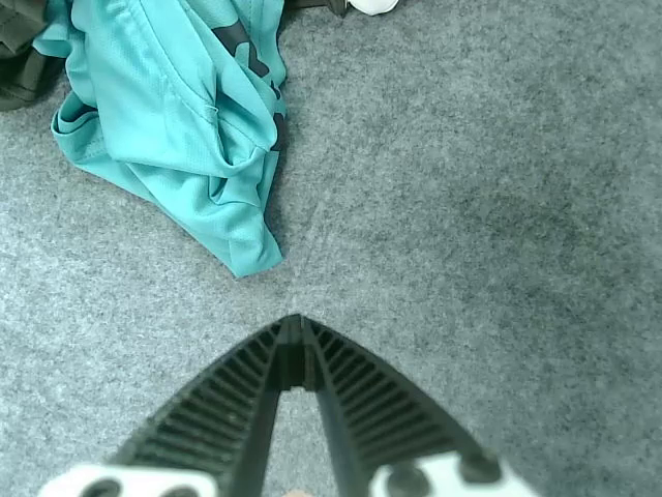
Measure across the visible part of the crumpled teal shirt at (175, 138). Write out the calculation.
True span ≈ 12.0 cm
Endpoints: (56, 138), (277, 138)
Span in pixels = 277 - 56 = 221 px
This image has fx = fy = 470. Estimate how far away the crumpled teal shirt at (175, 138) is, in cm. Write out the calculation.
Depth = focal length × true span / span in pixels = 470 × 12.0 / 221 = 25.5 cm
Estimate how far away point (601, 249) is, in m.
0.265
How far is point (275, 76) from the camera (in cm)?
25.9
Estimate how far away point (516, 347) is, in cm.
26.7
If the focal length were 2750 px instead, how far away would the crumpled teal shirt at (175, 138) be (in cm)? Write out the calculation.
Depth = focal length × true span / span in pixels = 2750 × 12.0 / 221 = 149.3 cm
